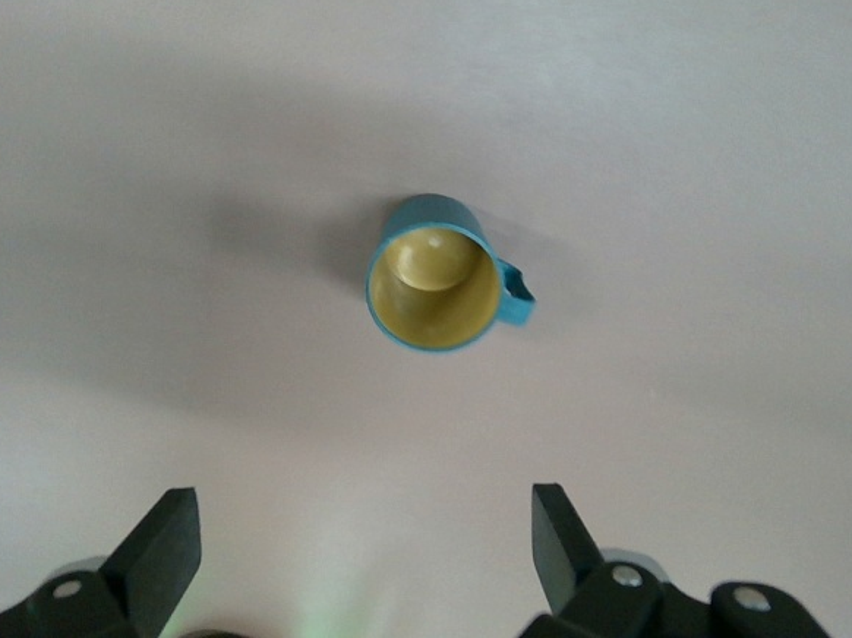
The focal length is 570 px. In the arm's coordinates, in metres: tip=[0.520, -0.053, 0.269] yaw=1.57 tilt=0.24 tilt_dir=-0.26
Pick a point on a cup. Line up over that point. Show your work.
Cup: pixel (436, 296)
Where the gripper would land: (407, 247)
Error right in the picture: about 0.022 m
Error up in the picture: about -0.034 m
Picture right, in the arm's axes = (cos(yaw), sin(yaw)) = (cos(1.57), sin(1.57)) = (0.001, 1.000)
Picture up, in the arm's axes = (-sin(yaw), cos(yaw)) = (-1.000, 0.001)
Move = error right * picture right + error up * picture up = 0.022 * (0.001, 1.000) + (-0.034) * (-1.000, 0.001) = (0.034, 0.022) m
Target = tip + move = (0.520, -0.053) + (0.034, 0.022) = (0.554, -0.031) m
Length of the move = sqrt(0.034^2 + 0.022^2) = 0.040 m
Lined up to begin with (within 0.02 m)? 0.040 >= 0.02, so no
